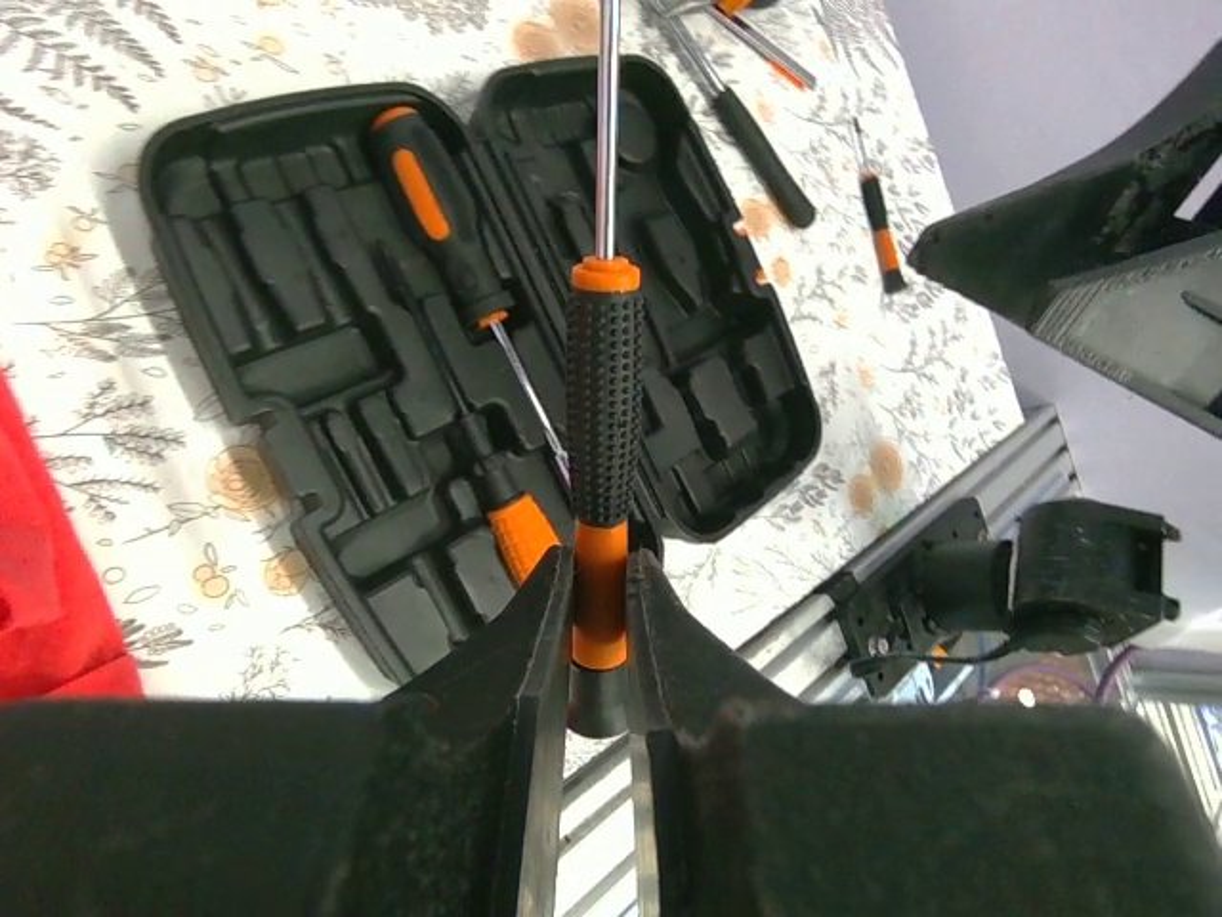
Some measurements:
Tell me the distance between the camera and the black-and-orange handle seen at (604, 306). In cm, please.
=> 11.7
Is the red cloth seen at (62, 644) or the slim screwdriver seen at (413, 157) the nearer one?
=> red cloth
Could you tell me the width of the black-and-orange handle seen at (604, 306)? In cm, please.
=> 1.1
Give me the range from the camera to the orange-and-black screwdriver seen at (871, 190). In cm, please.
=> 57.8
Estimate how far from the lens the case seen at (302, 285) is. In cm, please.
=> 28.2
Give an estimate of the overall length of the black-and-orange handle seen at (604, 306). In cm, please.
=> 7.4
